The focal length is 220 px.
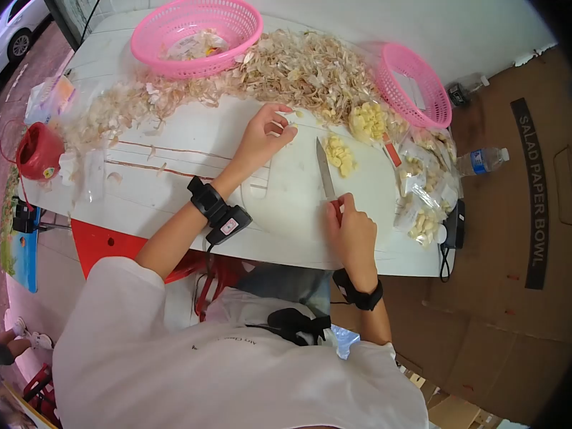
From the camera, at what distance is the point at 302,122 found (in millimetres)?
396

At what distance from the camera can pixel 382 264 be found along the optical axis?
412 millimetres

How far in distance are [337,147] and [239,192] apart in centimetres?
19.9

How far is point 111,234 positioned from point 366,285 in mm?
632

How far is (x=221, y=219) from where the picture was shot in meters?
0.308

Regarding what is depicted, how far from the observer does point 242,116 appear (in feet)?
1.195

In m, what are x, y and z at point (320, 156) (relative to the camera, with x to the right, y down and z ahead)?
(0.063, -0.104, 0.382)

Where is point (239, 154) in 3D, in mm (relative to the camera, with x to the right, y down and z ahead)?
(-65, -85, 301)

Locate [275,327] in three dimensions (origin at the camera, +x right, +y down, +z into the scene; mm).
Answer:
(-18, 224, 395)

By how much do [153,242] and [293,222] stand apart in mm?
223

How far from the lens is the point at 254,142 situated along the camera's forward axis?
30.2 cm

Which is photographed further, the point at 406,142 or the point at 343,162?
the point at 406,142

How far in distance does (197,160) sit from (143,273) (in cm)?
20.1

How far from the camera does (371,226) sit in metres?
0.329

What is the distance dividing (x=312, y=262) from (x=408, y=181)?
0.279 metres

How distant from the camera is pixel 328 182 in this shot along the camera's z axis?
0.374 metres

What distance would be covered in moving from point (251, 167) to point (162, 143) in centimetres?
17.7

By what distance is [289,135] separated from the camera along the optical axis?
1.025 ft

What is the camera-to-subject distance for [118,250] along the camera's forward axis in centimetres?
46.9
